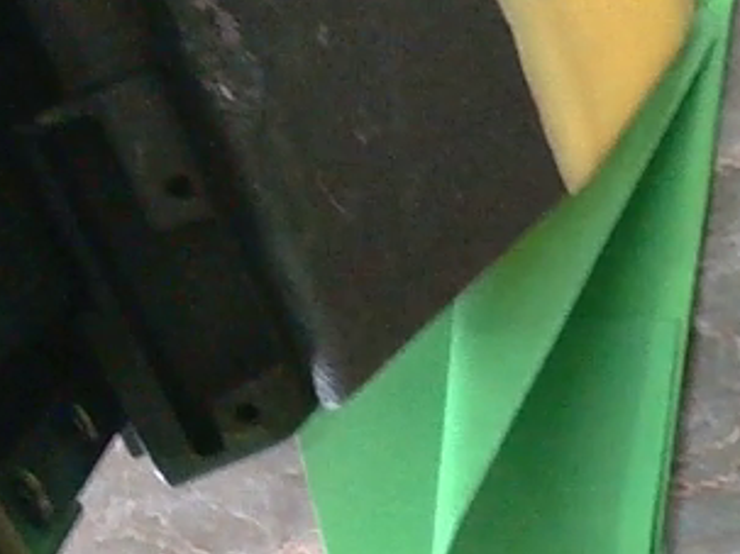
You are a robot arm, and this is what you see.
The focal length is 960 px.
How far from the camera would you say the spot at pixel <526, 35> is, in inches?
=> around 4.0 in
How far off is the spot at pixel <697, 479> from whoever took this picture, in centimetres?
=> around 11.4 cm
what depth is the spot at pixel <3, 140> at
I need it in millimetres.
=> around 103 mm
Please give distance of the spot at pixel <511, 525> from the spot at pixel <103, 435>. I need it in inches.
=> around 2.2 in
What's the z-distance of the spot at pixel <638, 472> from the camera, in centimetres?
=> around 11.9 cm
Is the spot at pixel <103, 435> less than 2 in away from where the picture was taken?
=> no
